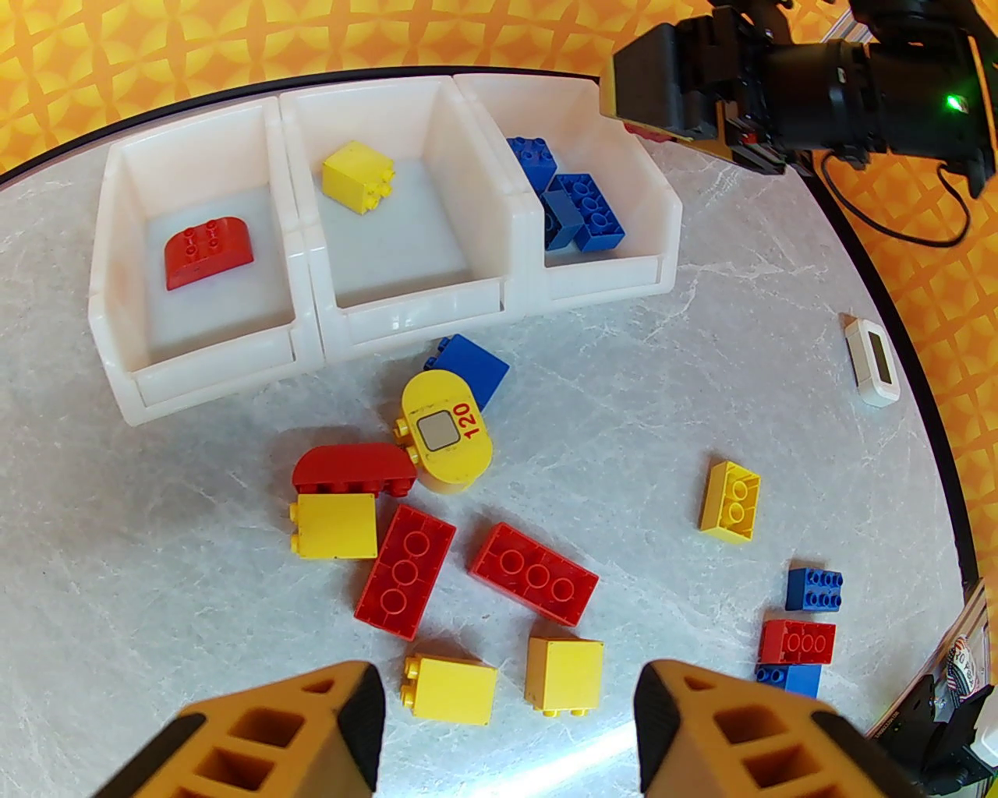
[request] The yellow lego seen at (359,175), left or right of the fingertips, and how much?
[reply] 73 millimeters to the left.
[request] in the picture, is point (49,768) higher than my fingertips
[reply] No.
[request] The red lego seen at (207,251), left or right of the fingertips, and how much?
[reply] 168 millimeters to the left.
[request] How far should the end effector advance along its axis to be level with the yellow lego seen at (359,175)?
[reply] Approx. 291 millimeters.
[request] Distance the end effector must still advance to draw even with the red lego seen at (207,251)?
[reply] Approx. 244 millimeters.
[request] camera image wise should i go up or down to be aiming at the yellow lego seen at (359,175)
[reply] Up.
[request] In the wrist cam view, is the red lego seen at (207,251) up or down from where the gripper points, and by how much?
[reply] 49 millimeters up.
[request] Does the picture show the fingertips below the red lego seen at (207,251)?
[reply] Yes.
